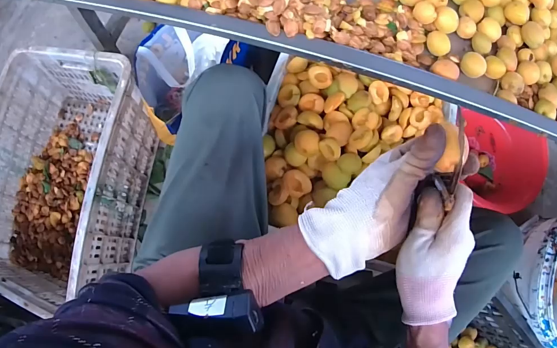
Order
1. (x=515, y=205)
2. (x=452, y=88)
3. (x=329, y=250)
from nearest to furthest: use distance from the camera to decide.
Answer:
(x=329, y=250), (x=452, y=88), (x=515, y=205)

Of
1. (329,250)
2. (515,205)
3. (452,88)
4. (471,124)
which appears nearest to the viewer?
(329,250)

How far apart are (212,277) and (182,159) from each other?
19.1 cm

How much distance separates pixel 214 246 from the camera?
0.943 feet

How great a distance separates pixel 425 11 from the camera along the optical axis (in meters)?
0.464

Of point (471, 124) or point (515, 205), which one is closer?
point (515, 205)

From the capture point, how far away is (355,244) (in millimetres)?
265

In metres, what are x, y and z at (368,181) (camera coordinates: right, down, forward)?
(0.071, 0.007, 0.271)

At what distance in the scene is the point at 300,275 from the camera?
0.278 m

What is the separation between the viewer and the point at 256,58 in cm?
80.2

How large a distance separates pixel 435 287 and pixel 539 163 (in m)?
0.793

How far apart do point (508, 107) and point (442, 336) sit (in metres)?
0.336

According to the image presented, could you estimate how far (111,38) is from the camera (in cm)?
77.8

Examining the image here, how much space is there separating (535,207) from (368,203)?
36.29 inches

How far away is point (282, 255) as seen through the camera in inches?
10.81

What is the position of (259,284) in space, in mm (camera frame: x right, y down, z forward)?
(-15, 91, 276)

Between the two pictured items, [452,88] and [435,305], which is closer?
[435,305]

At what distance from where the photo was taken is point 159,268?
0.280 m

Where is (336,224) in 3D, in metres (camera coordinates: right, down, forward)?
(0.044, 0.040, 0.265)

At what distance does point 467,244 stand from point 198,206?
0.993ft

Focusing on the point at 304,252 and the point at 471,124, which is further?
the point at 471,124

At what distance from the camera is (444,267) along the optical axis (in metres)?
0.263

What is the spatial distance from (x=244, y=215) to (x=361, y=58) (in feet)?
0.852
